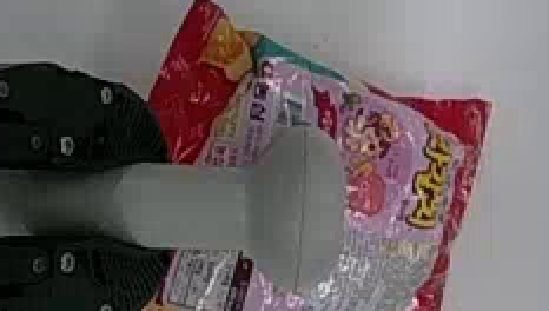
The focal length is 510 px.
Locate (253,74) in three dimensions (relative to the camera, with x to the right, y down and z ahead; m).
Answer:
(-0.010, -0.043, 0.283)

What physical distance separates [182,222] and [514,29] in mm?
370

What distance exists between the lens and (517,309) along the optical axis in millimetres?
411

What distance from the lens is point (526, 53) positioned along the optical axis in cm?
43.8

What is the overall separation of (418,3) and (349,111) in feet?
0.496

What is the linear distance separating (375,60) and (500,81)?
0.413 ft

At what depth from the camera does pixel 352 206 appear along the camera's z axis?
0.298 meters

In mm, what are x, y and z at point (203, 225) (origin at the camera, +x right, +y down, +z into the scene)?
(-25, 25, 187)

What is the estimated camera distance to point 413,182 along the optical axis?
31.6 centimetres

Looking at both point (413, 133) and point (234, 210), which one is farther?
point (413, 133)

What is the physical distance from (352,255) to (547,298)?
243mm

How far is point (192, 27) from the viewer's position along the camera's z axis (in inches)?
11.04

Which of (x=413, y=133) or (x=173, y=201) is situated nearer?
(x=173, y=201)

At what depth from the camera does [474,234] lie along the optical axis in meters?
0.400

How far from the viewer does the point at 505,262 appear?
41.0 cm

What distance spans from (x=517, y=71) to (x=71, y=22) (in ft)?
1.136

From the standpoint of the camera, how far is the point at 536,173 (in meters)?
0.432

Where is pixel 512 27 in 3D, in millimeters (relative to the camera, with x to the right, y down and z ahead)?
(206, -111, 433)

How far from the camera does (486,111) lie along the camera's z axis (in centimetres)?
36.4

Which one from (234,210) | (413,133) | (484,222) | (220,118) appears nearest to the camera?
(234,210)

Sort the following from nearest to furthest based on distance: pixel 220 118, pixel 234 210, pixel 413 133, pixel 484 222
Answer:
pixel 234 210, pixel 220 118, pixel 413 133, pixel 484 222

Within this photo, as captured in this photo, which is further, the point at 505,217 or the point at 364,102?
the point at 505,217

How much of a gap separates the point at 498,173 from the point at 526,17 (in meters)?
0.143
